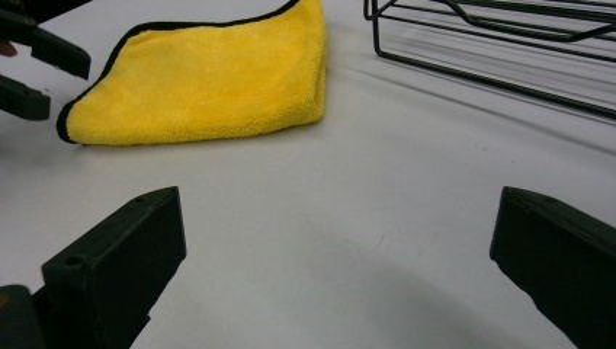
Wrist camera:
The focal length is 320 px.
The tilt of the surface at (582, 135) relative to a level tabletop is 0 deg.
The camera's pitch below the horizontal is 49 deg.
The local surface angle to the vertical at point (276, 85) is 80 deg.
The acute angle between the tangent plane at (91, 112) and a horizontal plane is 20 deg.
